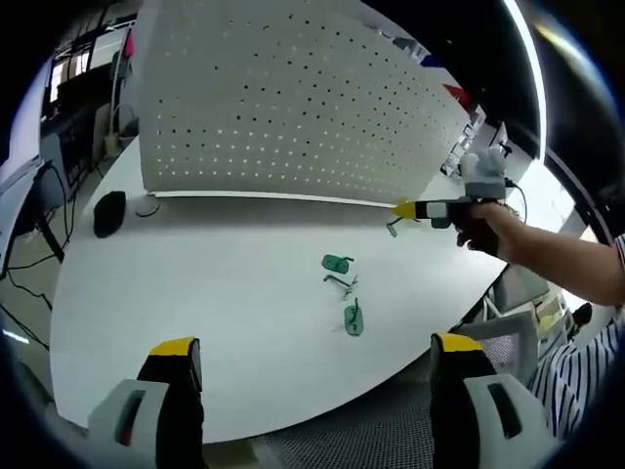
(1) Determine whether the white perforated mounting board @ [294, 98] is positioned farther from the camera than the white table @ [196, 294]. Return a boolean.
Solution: true
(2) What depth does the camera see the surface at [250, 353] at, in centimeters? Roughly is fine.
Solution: around 20 centimeters
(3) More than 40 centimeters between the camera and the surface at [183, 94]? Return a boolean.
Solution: false
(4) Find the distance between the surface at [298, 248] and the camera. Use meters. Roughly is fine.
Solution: around 0.34 meters
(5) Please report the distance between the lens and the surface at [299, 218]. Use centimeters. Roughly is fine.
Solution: around 39 centimeters
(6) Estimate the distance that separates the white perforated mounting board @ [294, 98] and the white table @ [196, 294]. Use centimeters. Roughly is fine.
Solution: around 32 centimeters
